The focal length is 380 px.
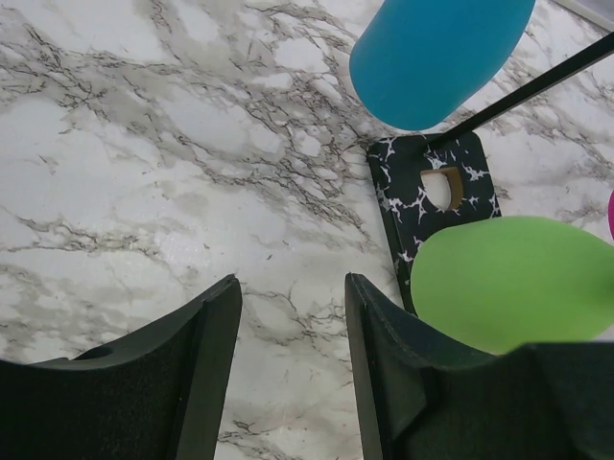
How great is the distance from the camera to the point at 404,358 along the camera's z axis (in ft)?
0.226

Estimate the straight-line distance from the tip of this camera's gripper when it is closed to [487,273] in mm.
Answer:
104

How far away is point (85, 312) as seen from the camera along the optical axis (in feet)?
0.919

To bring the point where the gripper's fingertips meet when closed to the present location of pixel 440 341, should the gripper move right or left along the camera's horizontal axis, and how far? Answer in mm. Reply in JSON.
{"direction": "right", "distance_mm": 35}

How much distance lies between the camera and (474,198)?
401 mm

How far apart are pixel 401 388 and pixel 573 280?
0.450 feet

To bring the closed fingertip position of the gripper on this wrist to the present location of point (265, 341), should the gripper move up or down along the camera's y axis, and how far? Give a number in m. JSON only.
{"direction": "down", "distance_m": 0.073}

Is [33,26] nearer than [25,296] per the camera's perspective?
No

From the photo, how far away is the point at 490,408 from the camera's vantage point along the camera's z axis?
40mm

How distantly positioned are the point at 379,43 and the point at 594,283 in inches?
6.48

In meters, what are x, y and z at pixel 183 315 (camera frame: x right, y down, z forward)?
(-0.034, 0.022, 0.100)

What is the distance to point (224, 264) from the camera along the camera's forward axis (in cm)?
32.1

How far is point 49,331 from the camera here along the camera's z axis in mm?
271

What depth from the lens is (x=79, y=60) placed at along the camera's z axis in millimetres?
309

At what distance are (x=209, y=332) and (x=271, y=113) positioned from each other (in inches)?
11.65

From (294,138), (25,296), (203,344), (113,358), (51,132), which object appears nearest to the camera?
(113,358)

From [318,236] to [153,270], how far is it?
147 millimetres

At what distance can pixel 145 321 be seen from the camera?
0.293 m

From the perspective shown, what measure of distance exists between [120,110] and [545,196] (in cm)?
48.3

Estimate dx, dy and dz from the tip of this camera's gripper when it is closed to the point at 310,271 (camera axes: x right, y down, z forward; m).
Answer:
(0.007, 0.015, 0.196)

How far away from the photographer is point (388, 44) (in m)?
0.210

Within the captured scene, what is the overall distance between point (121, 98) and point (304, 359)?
10.79 inches

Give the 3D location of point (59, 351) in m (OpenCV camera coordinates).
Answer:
(-0.183, 0.084, 0.270)

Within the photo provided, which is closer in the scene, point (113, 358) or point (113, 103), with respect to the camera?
point (113, 358)

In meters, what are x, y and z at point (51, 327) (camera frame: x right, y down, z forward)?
(-0.189, 0.067, 0.271)

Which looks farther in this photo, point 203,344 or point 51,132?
point 51,132

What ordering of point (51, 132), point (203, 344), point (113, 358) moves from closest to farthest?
point (113, 358), point (203, 344), point (51, 132)
